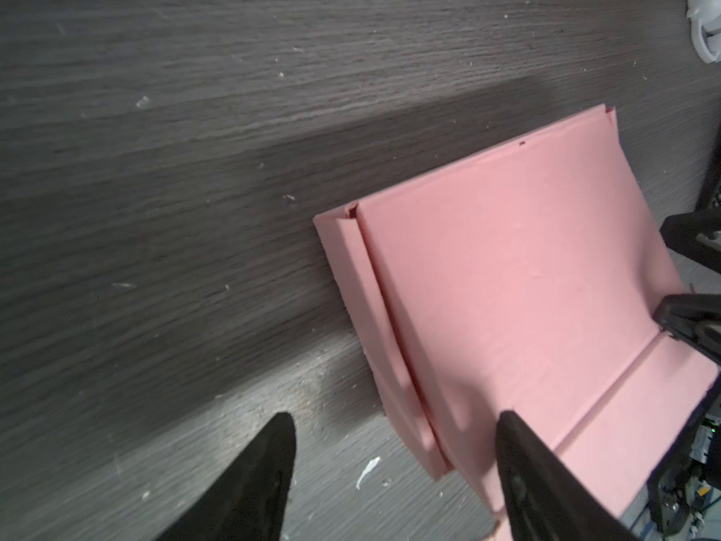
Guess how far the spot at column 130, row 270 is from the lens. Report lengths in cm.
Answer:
11.0 cm.
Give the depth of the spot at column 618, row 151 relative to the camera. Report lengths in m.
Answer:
0.134 m.
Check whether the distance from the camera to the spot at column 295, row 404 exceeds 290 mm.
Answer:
No.
